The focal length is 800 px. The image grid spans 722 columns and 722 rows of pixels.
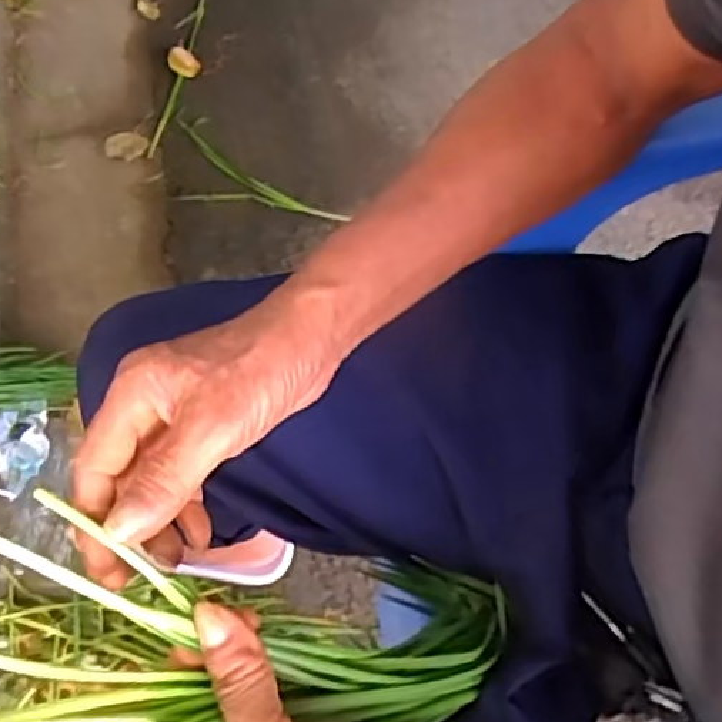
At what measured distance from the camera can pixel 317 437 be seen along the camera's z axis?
49.6 centimetres

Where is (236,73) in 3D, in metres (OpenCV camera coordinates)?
(-0.207, -0.477, 1.266)

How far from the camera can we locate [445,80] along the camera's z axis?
48.79 inches

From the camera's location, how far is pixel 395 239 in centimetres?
39.1

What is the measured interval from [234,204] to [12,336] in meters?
0.366

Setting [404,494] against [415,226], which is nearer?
[415,226]

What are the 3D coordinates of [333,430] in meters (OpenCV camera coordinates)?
(-0.018, 0.039, 0.494)

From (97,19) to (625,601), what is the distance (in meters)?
1.252

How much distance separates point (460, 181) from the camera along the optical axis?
15.74 inches

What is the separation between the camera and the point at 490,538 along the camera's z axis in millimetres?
469

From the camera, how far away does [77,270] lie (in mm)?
1106

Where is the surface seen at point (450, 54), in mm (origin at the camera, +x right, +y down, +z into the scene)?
(144, -498, 1266)

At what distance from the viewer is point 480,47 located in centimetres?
126.7

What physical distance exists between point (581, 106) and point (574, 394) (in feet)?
0.537

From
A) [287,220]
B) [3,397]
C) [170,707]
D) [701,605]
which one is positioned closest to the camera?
[170,707]

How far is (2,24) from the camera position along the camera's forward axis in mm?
1252

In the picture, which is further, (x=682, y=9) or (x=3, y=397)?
(x=3, y=397)

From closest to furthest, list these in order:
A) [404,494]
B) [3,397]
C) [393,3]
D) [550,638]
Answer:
[550,638], [404,494], [3,397], [393,3]

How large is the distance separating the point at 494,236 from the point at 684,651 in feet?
0.672

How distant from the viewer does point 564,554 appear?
18.24 inches

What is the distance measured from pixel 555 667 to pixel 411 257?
0.718 feet

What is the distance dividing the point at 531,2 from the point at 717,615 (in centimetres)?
119.3
